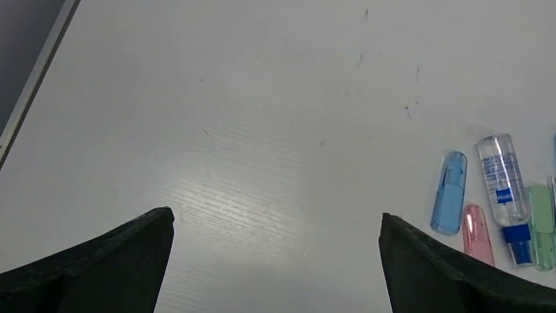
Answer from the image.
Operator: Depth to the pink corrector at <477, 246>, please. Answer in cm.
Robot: 36.6 centimeters
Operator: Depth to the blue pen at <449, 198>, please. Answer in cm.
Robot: 37.3 centimeters
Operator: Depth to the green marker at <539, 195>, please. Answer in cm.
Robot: 38.1 centimeters
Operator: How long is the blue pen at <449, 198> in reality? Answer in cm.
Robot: 8.4 centimeters
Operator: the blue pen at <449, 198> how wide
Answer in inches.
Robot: 1.0 inches
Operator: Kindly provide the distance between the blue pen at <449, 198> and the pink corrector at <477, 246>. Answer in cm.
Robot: 5.2 centimeters
